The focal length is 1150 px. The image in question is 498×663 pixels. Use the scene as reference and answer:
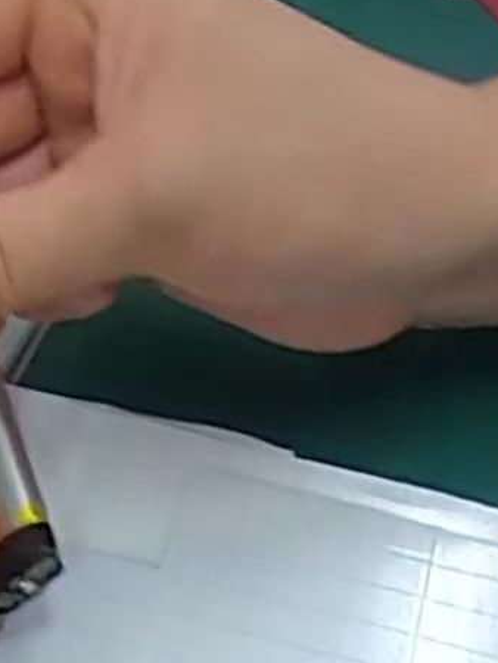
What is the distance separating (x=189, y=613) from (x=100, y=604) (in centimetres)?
1.6

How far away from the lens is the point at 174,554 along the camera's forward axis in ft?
0.71

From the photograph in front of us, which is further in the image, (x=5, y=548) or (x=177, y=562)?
(x=177, y=562)

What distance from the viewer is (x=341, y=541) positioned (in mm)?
220

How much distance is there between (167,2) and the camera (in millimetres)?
194

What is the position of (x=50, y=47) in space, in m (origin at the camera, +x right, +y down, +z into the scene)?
(-0.034, -0.049, 0.200)

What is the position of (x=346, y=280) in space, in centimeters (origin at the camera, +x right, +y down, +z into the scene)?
(1.6, -0.8, 19.1)

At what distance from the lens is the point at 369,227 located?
7.47 inches

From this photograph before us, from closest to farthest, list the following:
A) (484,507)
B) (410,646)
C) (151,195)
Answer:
(151,195), (410,646), (484,507)

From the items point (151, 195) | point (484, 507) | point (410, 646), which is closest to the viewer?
point (151, 195)

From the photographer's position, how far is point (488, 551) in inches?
8.69

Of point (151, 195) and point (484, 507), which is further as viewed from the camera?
point (484, 507)

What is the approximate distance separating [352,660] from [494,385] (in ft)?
0.23

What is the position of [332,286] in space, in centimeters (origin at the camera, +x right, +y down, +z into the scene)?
(1.4, -0.7, 19.1)

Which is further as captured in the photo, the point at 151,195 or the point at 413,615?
the point at 413,615

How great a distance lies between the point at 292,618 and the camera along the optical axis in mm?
209

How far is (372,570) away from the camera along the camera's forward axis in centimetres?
21.5

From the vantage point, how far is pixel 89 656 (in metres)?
0.20

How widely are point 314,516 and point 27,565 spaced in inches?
2.35

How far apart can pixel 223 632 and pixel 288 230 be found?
0.247 ft

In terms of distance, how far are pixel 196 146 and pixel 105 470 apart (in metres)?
0.08

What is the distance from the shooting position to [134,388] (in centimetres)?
24.1

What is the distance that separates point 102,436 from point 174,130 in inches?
3.06
